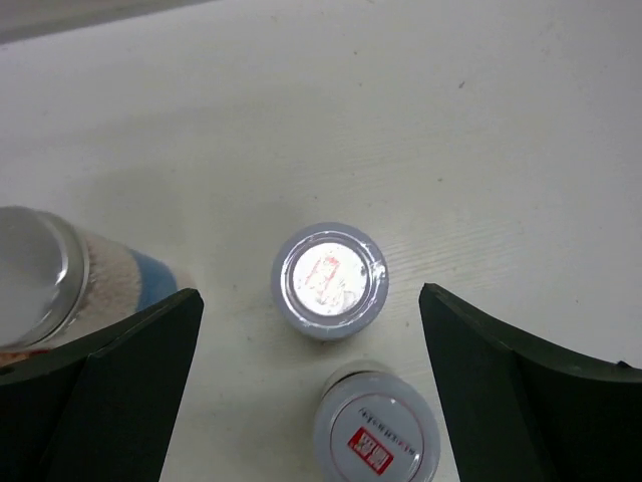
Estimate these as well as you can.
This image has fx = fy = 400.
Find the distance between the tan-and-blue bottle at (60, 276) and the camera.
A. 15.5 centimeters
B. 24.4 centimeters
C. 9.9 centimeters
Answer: A.
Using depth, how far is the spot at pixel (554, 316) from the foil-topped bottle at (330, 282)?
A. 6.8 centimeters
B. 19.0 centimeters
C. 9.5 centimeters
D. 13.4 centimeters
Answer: B.
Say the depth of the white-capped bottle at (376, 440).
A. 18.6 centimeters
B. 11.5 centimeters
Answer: A.
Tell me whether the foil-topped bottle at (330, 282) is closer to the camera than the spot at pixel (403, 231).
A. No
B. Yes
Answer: B.
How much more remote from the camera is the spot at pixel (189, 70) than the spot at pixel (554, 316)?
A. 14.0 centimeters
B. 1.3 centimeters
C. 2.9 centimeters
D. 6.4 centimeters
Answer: D.
